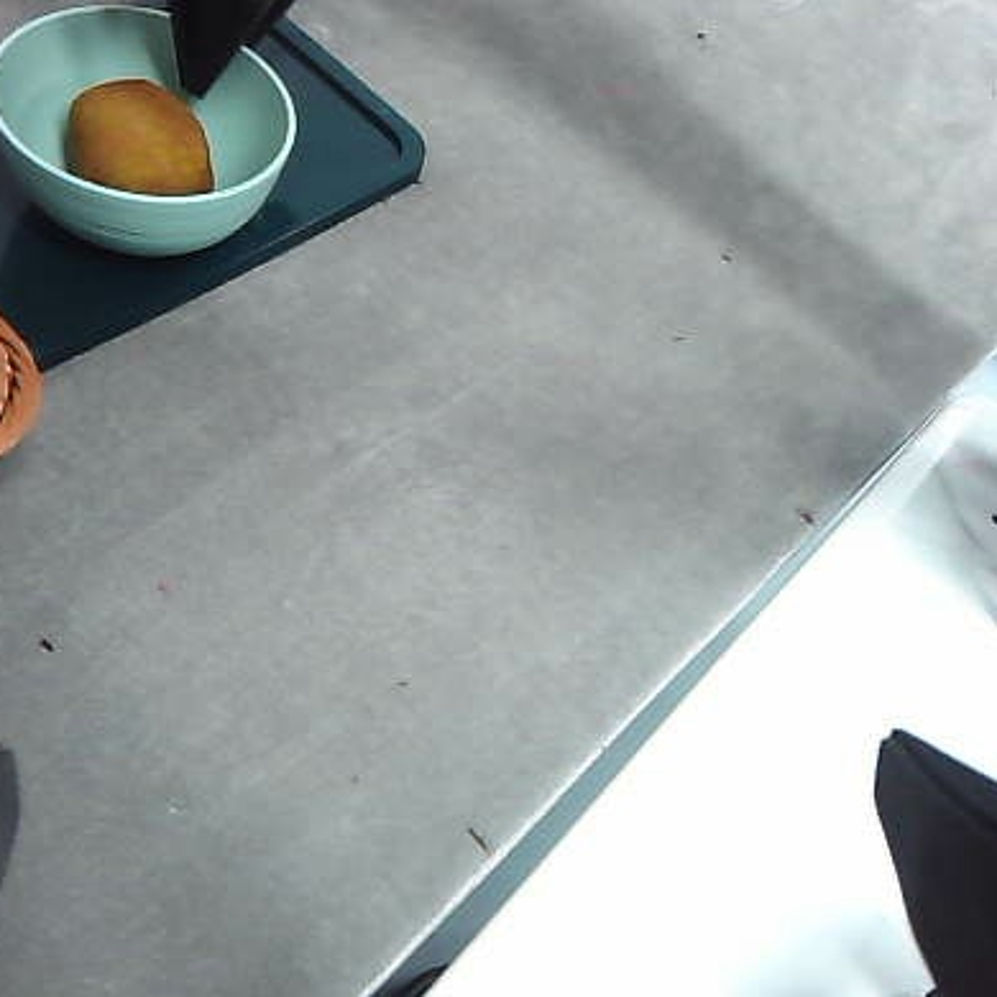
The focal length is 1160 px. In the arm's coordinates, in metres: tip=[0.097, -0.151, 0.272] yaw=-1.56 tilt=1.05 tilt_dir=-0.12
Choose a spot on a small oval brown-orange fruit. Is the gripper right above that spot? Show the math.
Small oval brown-orange fruit: pixel (139, 139)
Spot straight below the gripper: below the image
Gap right in the image ≈ -0.086 m
Gap up in the image ≈ 0.350 m
Image right, in the arm's axes = (cos(yaw), sin(yaw)) = (cos(-1.56), sin(-1.56)) = (0.011, -1.000)
Image up, in the arm's axes = (-sin(yaw), cos(yaw)) = (1.000, 0.011)
Move = gap right · image right + gap up · image up = -0.086 · (0.011, -1.000) + 0.350 · (1.000, 0.011) = (0.349, 0.090) m
New position = tip + move = (0.097, -0.151) + (0.349, 0.090) = (0.446, -0.061) m
Distance to move = √(0.349² + 0.090²) = 0.360 m
Lined up (within 0.02 m)? 0.360 ≥ 0.02, so no
